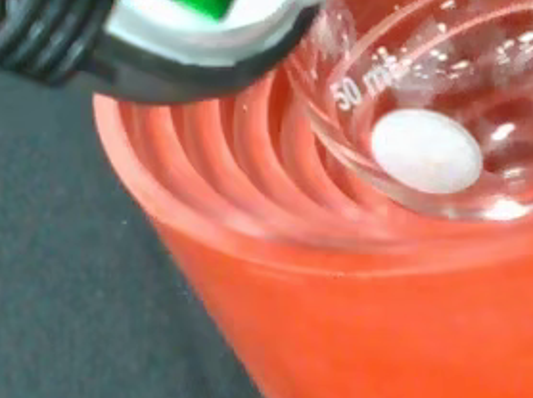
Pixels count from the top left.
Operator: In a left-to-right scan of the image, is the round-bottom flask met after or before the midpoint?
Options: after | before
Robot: after
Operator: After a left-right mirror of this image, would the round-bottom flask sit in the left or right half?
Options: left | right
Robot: left
